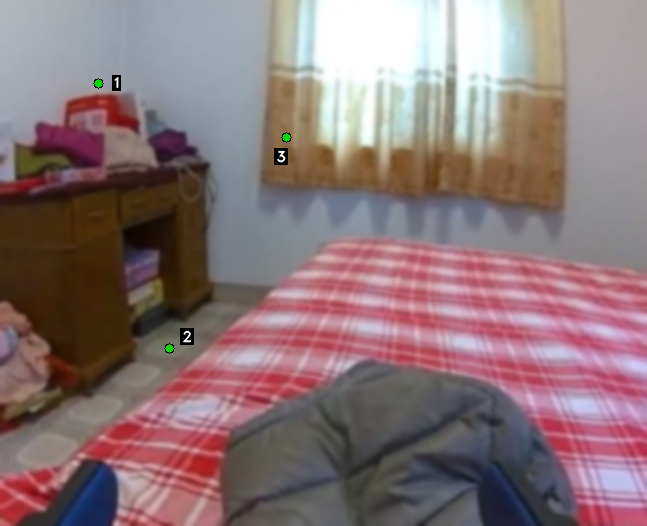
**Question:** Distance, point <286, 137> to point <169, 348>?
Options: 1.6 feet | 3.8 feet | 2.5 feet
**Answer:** 3.8 feet

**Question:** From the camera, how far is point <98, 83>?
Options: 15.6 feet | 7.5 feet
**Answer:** 7.5 feet

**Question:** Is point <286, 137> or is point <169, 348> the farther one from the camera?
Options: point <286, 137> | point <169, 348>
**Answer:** point <286, 137>

